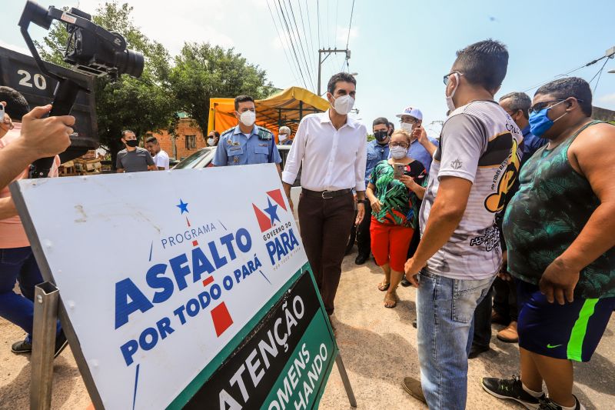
distance camera the woman holding phone at column 394, row 211
8.8 feet
is point column 117, row 279 closer than 6 feet to the camera
Reply YES or NO.
YES
Has the black trousers at column 326, row 240 got more than 10 feet of space between it and the camera? Reply YES or NO.
NO
Less than 5.5 feet from the camera: is that where the red trousers at column 390, row 244 is? Reply YES or NO.
NO
